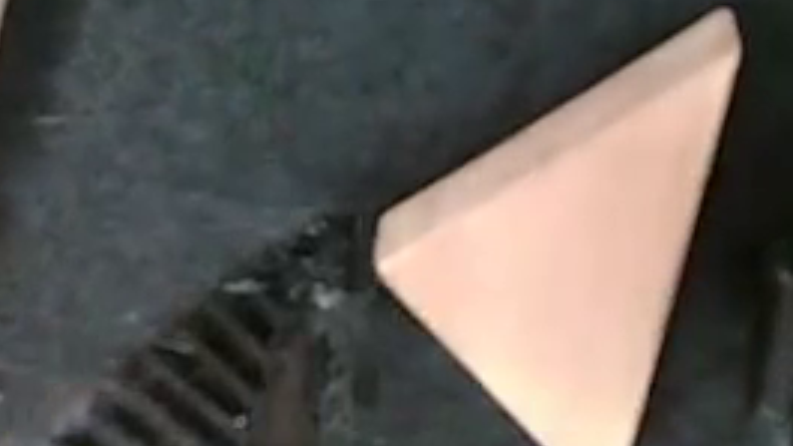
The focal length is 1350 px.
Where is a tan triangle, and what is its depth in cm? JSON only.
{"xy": [537, 258], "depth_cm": 11.6}
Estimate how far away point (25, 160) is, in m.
0.119
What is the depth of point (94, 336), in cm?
12.9
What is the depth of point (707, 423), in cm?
12.8
